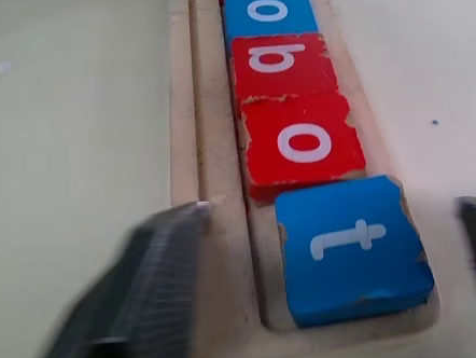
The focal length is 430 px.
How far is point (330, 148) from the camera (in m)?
0.110
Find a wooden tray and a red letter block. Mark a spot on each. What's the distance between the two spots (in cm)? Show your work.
Wooden tray: pixel (243, 324), depth ≈ 9.3 cm
Red letter block: pixel (277, 67), depth ≈ 12.8 cm
Offset across the image ≈ 6.7 cm
Depth offset = 12.8 − 9.3 = 3.5 cm
Distance = √(offset across the image² + depth offset²) = √(6.7² + 3.5²) = 7.6 cm
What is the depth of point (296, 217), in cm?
9.7
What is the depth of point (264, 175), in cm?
10.5
